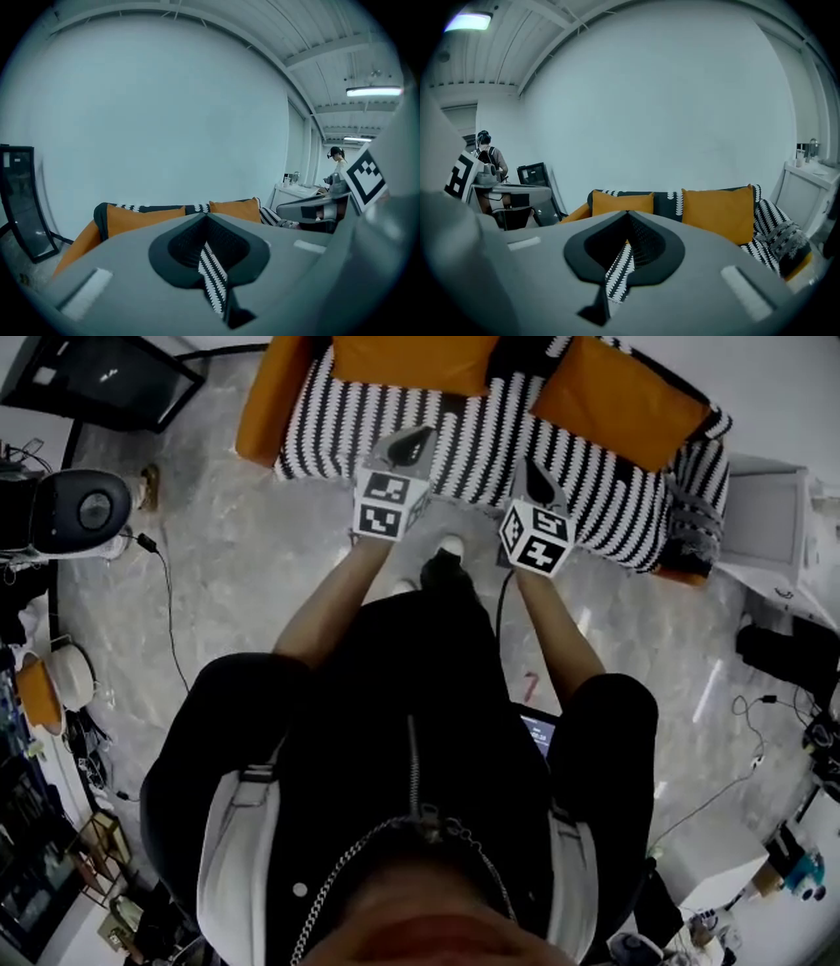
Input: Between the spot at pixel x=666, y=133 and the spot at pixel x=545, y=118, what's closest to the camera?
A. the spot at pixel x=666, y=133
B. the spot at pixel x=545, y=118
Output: A. the spot at pixel x=666, y=133
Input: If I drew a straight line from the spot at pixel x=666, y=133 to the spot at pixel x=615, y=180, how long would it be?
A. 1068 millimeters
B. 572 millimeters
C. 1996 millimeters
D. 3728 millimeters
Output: B. 572 millimeters
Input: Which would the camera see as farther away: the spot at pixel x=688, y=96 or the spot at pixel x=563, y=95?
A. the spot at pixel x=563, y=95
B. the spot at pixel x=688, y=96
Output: A. the spot at pixel x=563, y=95
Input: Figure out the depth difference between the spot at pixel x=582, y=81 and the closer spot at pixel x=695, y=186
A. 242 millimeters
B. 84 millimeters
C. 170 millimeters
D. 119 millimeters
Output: D. 119 millimeters
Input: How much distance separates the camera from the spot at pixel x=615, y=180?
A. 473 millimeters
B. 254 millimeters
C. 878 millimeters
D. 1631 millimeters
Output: C. 878 millimeters
